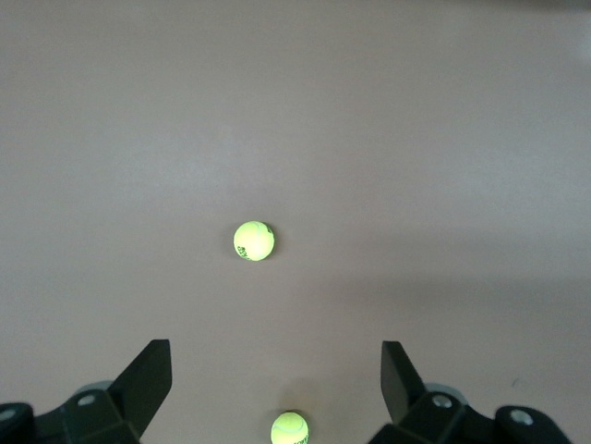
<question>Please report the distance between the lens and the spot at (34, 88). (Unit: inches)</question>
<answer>About 25.3 in.</answer>
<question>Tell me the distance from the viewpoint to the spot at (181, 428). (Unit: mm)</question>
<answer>Depth: 688 mm.</answer>
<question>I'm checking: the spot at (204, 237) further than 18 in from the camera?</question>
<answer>yes</answer>
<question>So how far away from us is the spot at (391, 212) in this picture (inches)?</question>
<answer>25.2 in or so.</answer>
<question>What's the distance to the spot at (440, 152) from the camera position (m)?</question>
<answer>Approximately 0.629 m.</answer>
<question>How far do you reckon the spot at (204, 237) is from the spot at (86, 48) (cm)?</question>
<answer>Around 39.7 cm.</answer>
